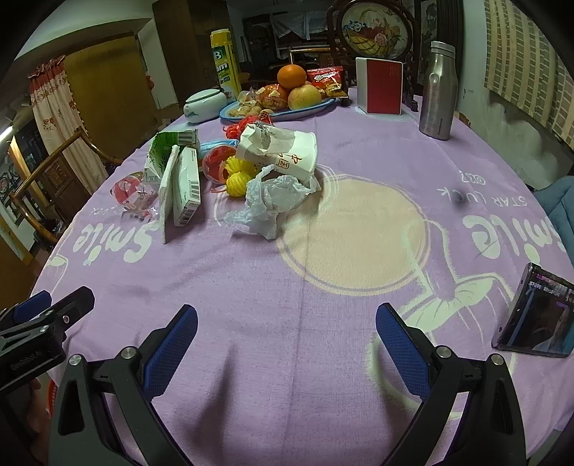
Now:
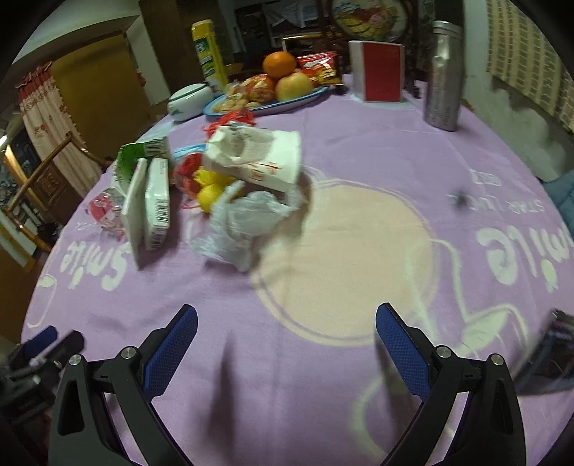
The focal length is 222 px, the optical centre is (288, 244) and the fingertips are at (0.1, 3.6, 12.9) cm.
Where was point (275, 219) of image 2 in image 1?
[297, 198]
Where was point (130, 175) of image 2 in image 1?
[161, 159]
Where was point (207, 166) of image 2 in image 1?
[239, 154]
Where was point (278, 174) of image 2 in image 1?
[300, 164]
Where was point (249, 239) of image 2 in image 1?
[276, 212]
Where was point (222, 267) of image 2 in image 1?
[250, 237]
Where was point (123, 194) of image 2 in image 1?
[156, 174]
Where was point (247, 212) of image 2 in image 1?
[276, 190]
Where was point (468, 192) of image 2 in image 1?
[457, 188]
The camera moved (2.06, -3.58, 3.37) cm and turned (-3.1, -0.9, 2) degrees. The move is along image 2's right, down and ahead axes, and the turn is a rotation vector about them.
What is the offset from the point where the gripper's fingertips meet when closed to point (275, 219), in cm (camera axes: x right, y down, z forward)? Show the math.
Same point in image 1: (297, 198)
Lens distortion: small
Corrected for the turn = (297, 198) rotated by (3.1, 0.9, -2) degrees = (299, 185)
Disparity in y = 185 - 219 = -34 px
Pixels from centre = 185 - 244 = -59 px
Depth = (focal length * move down - pixels from centre * move ahead) / disparity = (222 * (-3.58) - (-59) * 3.37) / (-34) = (-794.76 - (-198.83)) / (-34) = -595.93 / (-34) = 17.5 cm
Right of the camera = (x - centre x) * depth / focal length = (275 - 288) * 17.5 / 222 = -1.0 cm
Down from the camera = (y - centre y) * depth / focal length = (219 - 244) * 17.5 / 222 = -2.0 cm
Offset = (right, down, depth) - fingertips = (-1.0, -2.0, 17.5) - (0.1, 3.6, 12.9) = (-1.1, -5.6, 4.6) cm
Between the fingers? no
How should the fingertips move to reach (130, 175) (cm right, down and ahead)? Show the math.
Same point in image 1: (161, 159)
Lens distortion: too large to triangulate
Estimated depth ≈ 20.3 cm
Right of the camera ≈ -18.8 cm
Down from the camera ≈ -8.2 cm
Offset = (right, down, depth) - fingertips = (-18.8, -8.2, 20.3) - (0.1, 3.6, 12.9) = (-18.9, -11.8, 7.4) cm
Between the fingers? no
